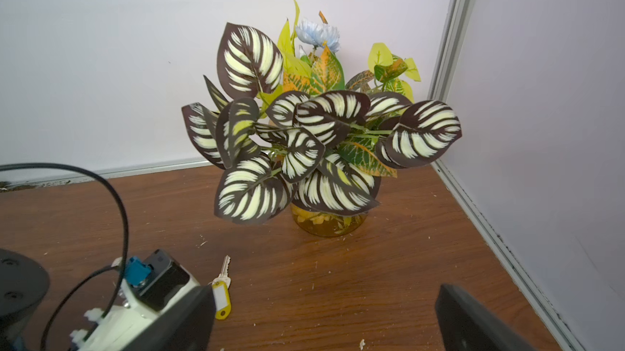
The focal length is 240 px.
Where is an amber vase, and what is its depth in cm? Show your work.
Position in the image: (325, 225)
Edges: (293, 218), (359, 226)
Apparent size = sqrt((359 - 293)**2 + (226 - 218)**2) = 66 px
Physical size ~ 11.2 cm
Depth = focal length * physical size / apparent size = 240 * 11.2 / 66 = 40.7 cm
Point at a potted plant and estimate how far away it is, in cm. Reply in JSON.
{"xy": [305, 148], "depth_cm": 18.5}
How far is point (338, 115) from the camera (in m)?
0.18
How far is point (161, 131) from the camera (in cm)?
52.2
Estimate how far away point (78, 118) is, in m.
0.48
